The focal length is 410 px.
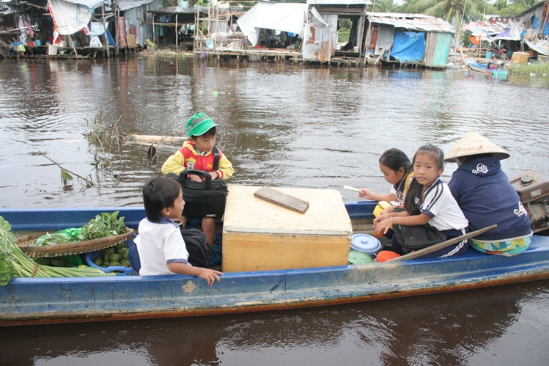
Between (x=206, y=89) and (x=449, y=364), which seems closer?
(x=449, y=364)

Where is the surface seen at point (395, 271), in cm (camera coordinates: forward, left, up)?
(354, -104, -76)

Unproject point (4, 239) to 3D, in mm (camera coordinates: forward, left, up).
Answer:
(2877, 1892, -395)

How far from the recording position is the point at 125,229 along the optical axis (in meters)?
3.91

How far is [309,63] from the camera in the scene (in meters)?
27.7

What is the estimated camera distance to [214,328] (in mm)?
3318

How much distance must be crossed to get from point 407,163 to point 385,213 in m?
0.52

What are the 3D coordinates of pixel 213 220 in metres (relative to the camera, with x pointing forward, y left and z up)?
(3.77, 0.56, -0.34)

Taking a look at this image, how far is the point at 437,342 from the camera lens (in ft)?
10.8

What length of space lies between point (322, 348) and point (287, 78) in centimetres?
1825

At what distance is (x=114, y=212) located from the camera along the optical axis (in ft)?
12.9

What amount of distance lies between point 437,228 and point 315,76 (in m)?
18.7

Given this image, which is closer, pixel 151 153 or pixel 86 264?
pixel 86 264

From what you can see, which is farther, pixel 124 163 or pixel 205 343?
pixel 124 163

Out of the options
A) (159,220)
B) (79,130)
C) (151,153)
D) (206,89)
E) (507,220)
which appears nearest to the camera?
(159,220)

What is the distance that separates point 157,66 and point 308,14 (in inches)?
399

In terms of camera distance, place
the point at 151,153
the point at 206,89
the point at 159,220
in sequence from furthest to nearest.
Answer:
the point at 206,89
the point at 151,153
the point at 159,220

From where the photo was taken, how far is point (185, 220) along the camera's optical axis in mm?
3834

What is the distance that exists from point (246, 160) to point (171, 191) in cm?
504

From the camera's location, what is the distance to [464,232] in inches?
140

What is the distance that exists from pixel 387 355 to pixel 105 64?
910 inches

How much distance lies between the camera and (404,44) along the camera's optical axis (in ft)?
88.0

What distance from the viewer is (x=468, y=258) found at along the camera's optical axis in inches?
144
